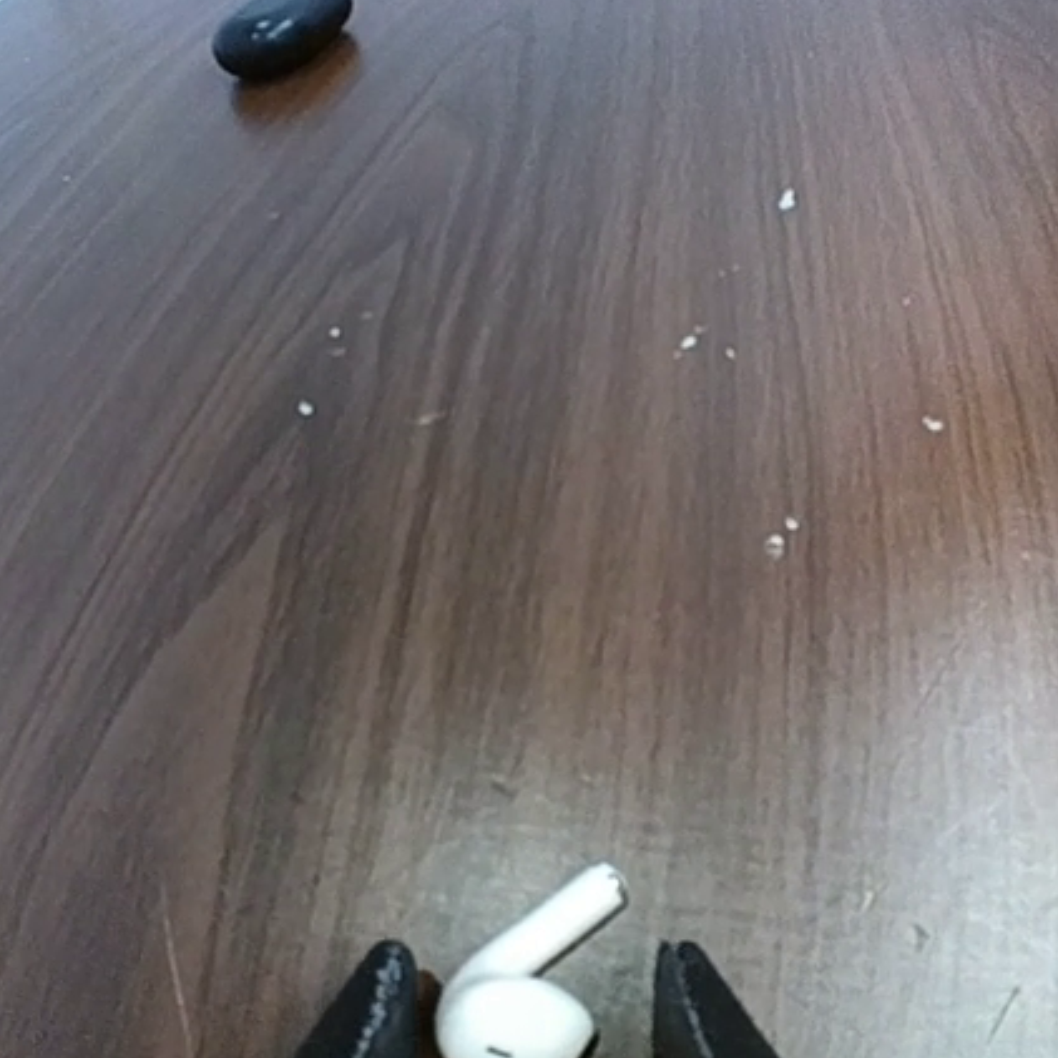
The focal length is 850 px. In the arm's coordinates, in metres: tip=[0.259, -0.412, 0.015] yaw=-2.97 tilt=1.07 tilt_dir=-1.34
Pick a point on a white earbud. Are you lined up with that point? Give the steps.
White earbud: pixel (513, 1034)
Going straight down, the gripper lands at: (536, 981)
Offset right in the picture ≈ -0.002 m
Offset up in the picture ≈ -0.007 m
Picture right, in the arm's axes = (cos(yaw), sin(yaw)) = (cos(-2.97), sin(-2.97)) = (-0.985, -0.171)
Picture up, in the arm's axes = (-sin(yaw), cos(yaw)) = (0.171, -0.985)
Move = offset right × picture right + offset up × picture up = -0.002 × (-0.985, -0.171) + (-0.007) × (0.171, -0.985) = (0.001, 0.007) m
Target = tip + move = (0.259, -0.412) + (0.001, 0.007) = (0.260, -0.405) m
Length of the move = √(0.001² + 0.007²) = 0.007 m
Lined up (within 0.02 m)? 0.007 < 0.02, so yes
